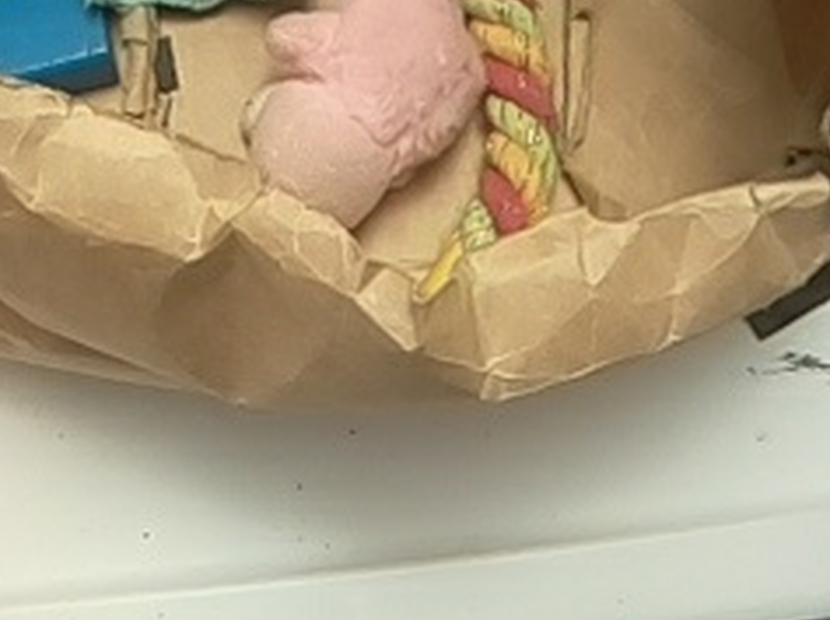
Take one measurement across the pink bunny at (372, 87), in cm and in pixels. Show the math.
Actual span ~ 4.1 cm
Opposite edges: (332, 10), (415, 168)
Span in the image = sqrt((415 - 332)**2 + (168 - 10)**2) = 178 px
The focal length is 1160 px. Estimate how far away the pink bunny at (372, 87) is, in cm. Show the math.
Depth = focal length * actual span / span in the image = 1160 * 4.1 / 178 = 26.7 cm
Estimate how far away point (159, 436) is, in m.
0.28
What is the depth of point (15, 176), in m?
0.17
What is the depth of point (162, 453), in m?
0.28
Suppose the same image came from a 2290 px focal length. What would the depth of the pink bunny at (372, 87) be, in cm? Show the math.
Depth = focal length * actual span / span in the image = 2290 * 4.1 / 178 = 52.7 cm
